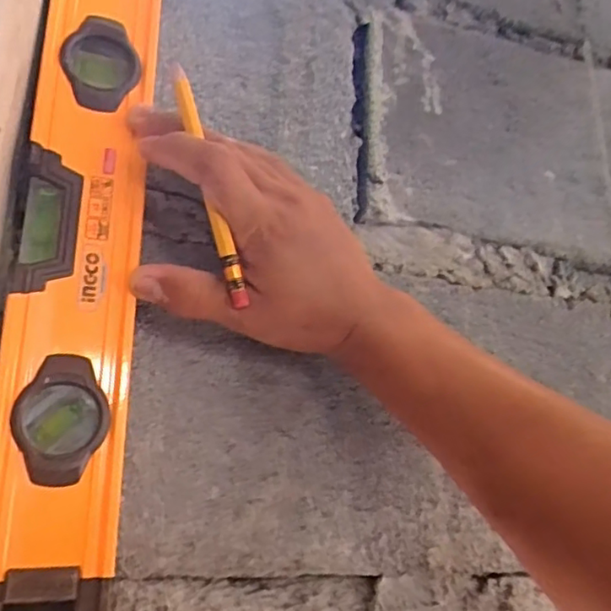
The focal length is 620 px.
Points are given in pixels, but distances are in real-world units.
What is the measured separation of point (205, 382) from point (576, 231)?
1.030 feet

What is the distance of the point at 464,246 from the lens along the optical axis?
443mm

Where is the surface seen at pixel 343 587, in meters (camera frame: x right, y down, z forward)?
(0.022, 0.164, 0.359)

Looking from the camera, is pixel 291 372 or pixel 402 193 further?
pixel 402 193

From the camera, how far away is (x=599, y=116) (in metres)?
0.535

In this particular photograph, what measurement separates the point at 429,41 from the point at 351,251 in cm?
22.9

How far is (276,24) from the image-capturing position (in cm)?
43.3

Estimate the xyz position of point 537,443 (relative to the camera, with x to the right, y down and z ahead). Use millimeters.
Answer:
(102, 61, 274)

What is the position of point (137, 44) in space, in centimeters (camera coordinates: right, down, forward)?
(-9.7, -15.1, 35.9)

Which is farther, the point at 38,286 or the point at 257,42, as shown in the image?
the point at 257,42

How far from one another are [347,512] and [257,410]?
0.078 meters

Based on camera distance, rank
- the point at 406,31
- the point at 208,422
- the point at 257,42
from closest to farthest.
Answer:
the point at 208,422 < the point at 257,42 < the point at 406,31

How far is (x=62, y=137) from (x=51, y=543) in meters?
0.203

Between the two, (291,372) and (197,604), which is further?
(291,372)

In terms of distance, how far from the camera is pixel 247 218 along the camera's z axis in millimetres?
317

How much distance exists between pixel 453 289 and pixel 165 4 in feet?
0.887

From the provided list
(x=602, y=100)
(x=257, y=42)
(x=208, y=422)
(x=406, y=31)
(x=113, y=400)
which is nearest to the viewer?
(x=113, y=400)

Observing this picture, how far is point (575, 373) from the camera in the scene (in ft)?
1.455

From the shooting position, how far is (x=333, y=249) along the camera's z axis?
341 millimetres

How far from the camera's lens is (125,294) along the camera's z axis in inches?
12.49

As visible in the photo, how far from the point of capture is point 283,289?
322 mm

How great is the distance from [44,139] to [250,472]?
0.210m

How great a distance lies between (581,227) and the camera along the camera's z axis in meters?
0.482
